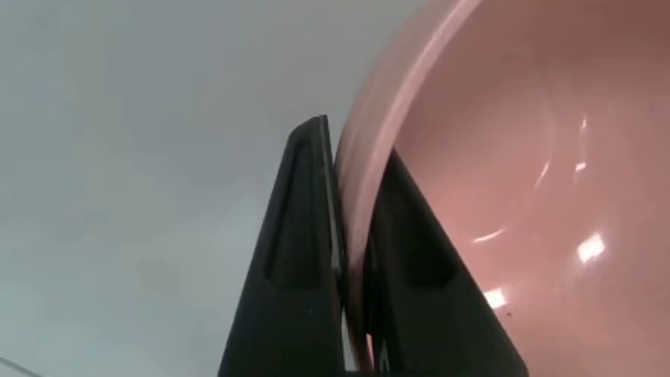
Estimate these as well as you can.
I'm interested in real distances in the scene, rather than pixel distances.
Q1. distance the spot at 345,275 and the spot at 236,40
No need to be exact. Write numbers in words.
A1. Eleven centimetres

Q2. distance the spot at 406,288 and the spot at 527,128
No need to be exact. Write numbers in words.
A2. Nine centimetres

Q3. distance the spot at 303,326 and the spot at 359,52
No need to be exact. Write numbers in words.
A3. Fifteen centimetres

